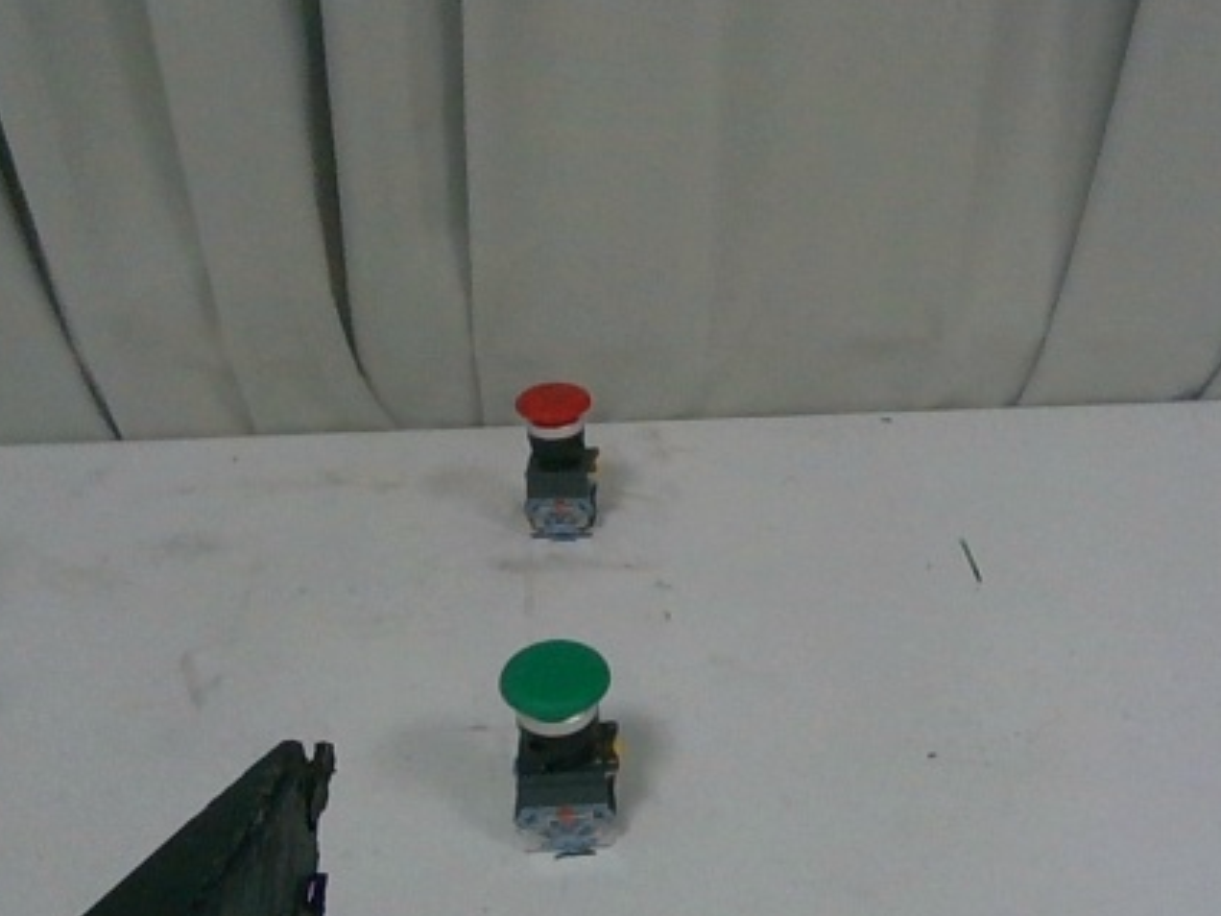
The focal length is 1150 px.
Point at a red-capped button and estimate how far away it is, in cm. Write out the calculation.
Pixel: (548, 404)
Edge pixels: (516, 406), (588, 406)
Apparent size = 588 - 516 = 72 px
Actual size ≈ 3.6 cm
Distance from the camera = focal length * actual size / apparent size = 1150 * 3.6 / 72 = 57.5 cm
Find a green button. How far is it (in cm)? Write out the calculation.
Pixel: (554, 678)
Edge pixels: (509, 702), (601, 656)
Apparent size = sqrt((601 - 509)^2 + (702 - 656)^2) = 103 px
Actual size ≈ 3.6 cm
Distance from the camera = focal length * actual size / apparent size = 1150 * 3.6 / 103 = 40.2 cm
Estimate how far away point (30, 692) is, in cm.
51.4
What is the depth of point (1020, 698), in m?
0.494
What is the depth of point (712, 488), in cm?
65.0
